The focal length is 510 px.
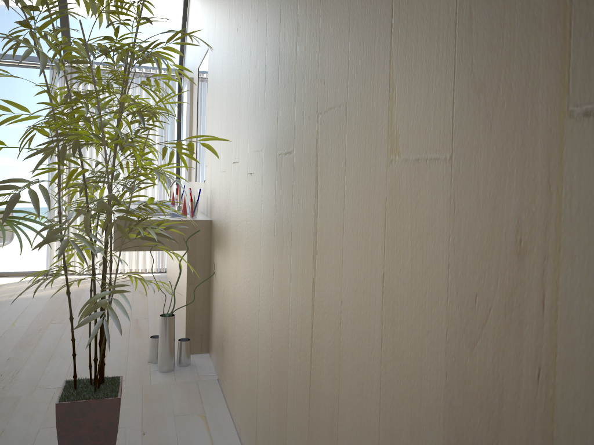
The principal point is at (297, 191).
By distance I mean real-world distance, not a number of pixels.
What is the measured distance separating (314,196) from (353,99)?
29 cm

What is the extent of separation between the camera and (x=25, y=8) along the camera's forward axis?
155cm

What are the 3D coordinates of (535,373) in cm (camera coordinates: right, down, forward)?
(24, 18, 52)

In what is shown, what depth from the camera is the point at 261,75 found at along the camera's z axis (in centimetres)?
177

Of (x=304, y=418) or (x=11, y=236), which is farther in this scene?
(x=11, y=236)

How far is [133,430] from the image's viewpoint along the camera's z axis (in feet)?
6.72

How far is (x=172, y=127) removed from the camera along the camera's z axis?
17.4 ft

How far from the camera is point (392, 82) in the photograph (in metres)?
0.83

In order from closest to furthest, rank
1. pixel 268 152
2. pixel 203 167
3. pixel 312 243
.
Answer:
pixel 312 243 → pixel 268 152 → pixel 203 167

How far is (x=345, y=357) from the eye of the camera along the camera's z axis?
100 centimetres

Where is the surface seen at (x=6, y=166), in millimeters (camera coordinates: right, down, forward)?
(-7926, -701, 13990)

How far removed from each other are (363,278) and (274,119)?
31.0 inches

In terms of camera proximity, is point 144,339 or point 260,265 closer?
point 260,265

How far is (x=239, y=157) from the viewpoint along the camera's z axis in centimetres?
214

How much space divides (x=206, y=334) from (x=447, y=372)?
8.12 feet

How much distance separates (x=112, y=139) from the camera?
5.66ft

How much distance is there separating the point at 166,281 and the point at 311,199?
4076mm

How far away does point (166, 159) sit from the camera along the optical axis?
5.26m

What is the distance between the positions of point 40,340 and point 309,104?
8.84ft

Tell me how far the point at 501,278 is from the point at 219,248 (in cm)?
217

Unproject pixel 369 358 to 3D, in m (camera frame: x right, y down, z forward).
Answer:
(0.13, 0.29, 0.90)

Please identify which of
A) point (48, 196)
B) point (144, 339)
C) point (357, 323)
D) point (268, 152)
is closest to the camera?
point (357, 323)

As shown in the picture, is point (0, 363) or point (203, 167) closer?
point (0, 363)
